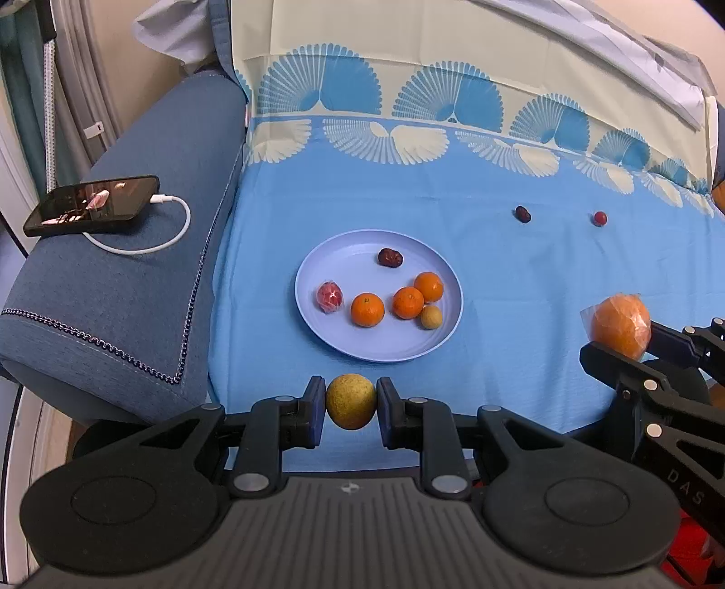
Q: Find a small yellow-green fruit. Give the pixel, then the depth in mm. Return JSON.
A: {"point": [350, 401], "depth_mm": 126}
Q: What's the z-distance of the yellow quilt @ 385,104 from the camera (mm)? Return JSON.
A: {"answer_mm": null}
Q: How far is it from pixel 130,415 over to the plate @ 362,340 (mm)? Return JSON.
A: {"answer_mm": 254}
